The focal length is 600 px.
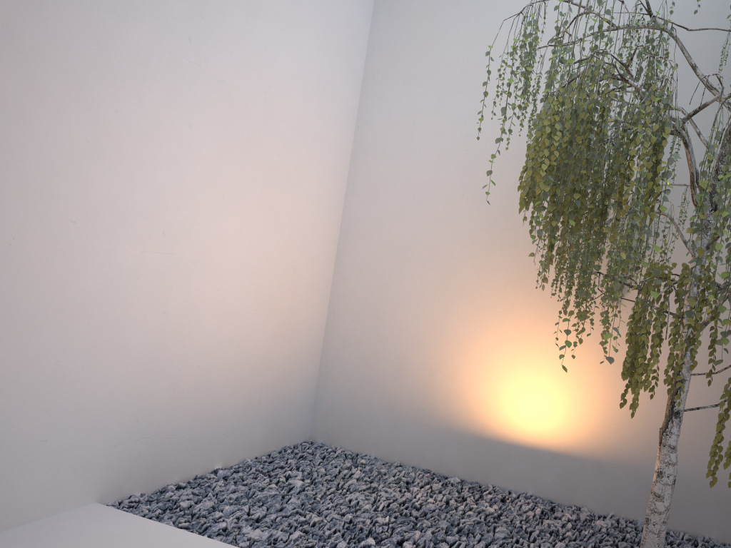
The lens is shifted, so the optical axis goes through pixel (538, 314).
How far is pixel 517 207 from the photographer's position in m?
3.67

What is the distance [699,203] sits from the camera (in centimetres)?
211

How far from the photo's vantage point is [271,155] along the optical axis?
330cm

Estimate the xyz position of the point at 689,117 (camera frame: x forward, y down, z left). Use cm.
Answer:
(244, -80, -62)

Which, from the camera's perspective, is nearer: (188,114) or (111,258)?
(111,258)

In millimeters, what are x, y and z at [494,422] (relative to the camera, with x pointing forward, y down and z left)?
(3706, 668, 235)

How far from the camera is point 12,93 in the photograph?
208 centimetres

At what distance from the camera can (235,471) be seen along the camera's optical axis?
335 cm

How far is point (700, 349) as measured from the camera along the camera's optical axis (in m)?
3.37

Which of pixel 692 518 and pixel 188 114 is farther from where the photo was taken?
pixel 692 518

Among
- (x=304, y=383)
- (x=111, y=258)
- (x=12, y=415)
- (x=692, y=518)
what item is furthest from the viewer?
(x=304, y=383)

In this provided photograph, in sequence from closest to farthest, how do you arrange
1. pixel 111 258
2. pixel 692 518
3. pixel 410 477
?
pixel 111 258 < pixel 692 518 < pixel 410 477

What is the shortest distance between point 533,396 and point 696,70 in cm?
198

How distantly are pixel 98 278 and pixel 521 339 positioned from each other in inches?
83.3

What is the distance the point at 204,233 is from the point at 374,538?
1.71 meters

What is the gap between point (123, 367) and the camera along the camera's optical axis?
8.74 ft

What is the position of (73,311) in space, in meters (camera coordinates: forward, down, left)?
(2.42, -0.01, 1.85)

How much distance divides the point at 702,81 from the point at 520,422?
212cm

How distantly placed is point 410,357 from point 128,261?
5.49ft

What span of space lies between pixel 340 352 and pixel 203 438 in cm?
102

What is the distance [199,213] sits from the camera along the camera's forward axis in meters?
2.91

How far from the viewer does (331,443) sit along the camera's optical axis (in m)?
4.02

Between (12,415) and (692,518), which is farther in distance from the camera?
(692,518)
